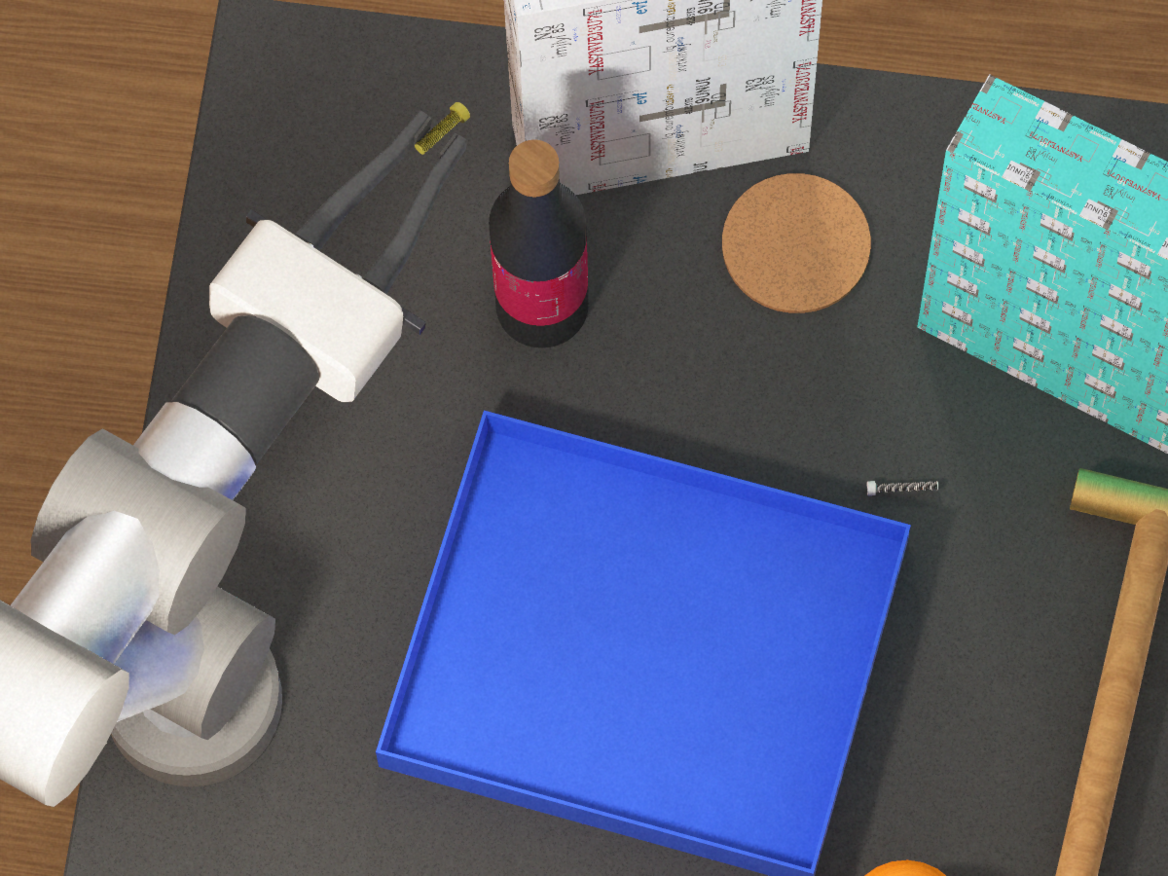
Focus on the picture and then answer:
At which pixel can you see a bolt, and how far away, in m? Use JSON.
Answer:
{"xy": [443, 127], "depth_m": 2.604}

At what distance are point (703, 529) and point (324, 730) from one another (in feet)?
0.890

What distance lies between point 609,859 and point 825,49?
109.8 cm

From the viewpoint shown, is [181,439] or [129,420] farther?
[129,420]

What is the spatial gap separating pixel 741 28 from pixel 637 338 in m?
0.251

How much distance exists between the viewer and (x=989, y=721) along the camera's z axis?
273.3cm

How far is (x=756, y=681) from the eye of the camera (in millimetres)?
2741

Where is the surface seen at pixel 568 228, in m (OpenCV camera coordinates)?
(-0.009, -0.128, 2.679)

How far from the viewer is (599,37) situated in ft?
8.650

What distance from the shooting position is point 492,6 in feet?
11.931

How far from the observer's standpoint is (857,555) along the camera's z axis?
276.8 cm

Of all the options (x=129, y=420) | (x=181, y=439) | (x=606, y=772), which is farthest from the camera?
(x=129, y=420)

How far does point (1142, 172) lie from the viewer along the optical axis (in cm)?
254.6

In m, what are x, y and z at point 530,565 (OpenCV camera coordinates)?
(-0.034, 0.081, 2.769)

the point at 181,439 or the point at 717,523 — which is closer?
the point at 181,439

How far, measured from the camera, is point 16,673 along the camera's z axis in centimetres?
233.4

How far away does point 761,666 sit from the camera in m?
2.744

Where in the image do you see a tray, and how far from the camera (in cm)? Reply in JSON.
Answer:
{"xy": [644, 647], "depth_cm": 274.9}

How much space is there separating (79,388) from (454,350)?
0.775 m
